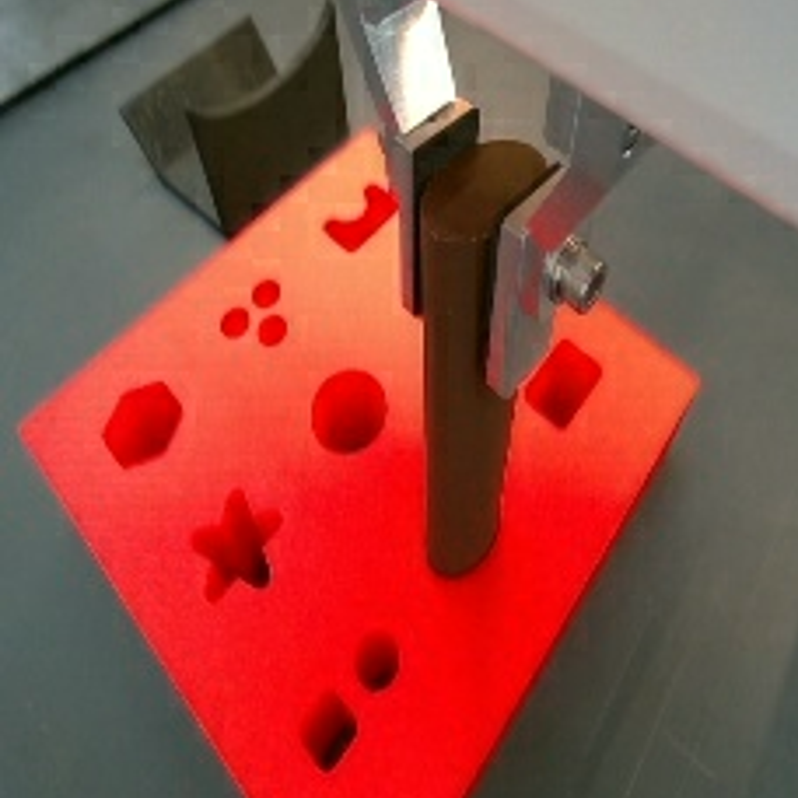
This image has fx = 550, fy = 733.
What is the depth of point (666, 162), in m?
0.40
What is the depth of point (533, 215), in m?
0.11
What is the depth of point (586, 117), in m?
0.09
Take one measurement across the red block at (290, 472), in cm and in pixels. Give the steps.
True span ≈ 23.0 cm
Edge pixels: (114, 346), (547, 656)
Span in the image = √((547 − 114)² + (656 − 346)²) = 533 px
